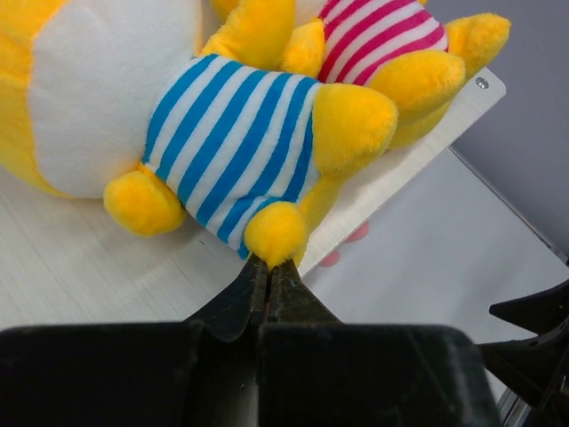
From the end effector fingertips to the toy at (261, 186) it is 31 millimetres.
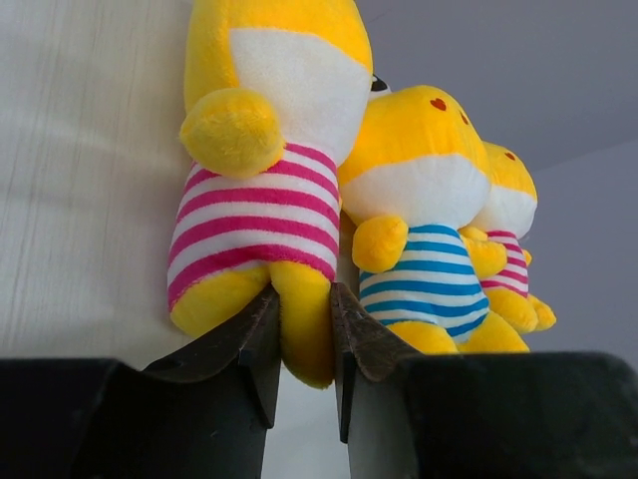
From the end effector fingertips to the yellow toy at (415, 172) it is 106 millimetres.
